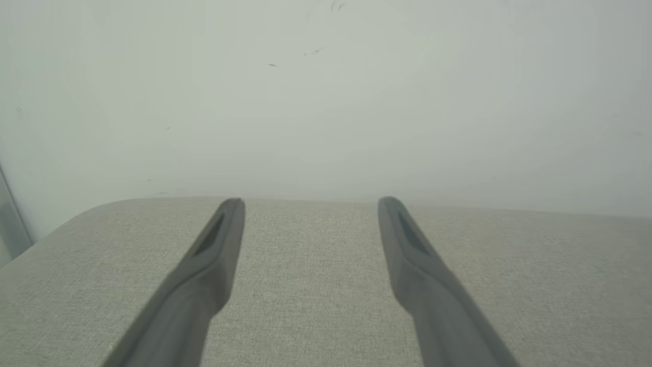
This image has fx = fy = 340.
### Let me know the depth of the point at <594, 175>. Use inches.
Roughly 25.1 inches from the viewpoint.

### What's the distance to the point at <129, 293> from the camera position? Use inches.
I'd estimate 12.0 inches.

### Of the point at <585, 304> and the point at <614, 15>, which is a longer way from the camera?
My answer is the point at <614, 15>.

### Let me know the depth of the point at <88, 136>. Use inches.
It's 26.2 inches away.

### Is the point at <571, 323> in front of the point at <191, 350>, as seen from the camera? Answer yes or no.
No.

